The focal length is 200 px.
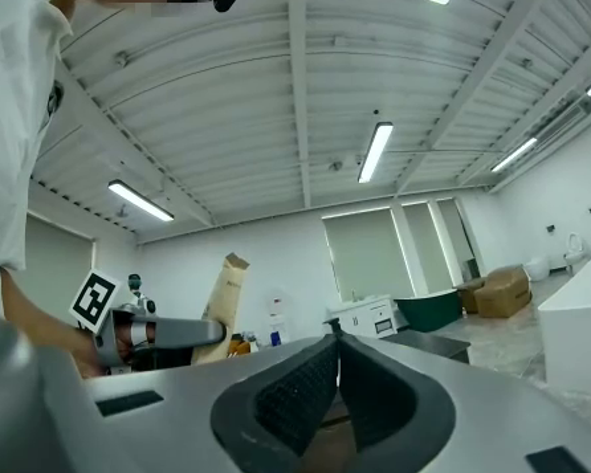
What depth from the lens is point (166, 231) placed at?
4060 mm

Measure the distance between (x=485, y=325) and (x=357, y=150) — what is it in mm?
3255

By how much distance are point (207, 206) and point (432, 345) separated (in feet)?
12.62

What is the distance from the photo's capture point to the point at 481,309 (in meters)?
2.25

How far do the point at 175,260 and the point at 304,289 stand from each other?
2745 mm

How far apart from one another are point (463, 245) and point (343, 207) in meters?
3.10

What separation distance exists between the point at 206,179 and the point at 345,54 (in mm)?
2409

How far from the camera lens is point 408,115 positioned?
2048 millimetres

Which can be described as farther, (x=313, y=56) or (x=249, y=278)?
(x=249, y=278)

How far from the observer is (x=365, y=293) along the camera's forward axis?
3.62m

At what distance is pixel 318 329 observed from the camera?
11.375 ft

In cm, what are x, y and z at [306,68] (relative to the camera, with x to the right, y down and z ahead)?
(3.4, -150.9, 149.9)

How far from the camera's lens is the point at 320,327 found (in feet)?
11.39

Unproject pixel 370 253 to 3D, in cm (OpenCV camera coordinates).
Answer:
(150.1, 35.4, 382.5)

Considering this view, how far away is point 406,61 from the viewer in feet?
4.48

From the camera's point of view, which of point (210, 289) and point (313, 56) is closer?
point (313, 56)

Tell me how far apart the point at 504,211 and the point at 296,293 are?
573.4cm

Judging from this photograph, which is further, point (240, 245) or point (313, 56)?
point (240, 245)

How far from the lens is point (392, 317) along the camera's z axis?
2.91 m

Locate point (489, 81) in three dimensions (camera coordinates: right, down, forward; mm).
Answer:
(2227, -1955, 1332)

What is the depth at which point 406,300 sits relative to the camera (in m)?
2.93
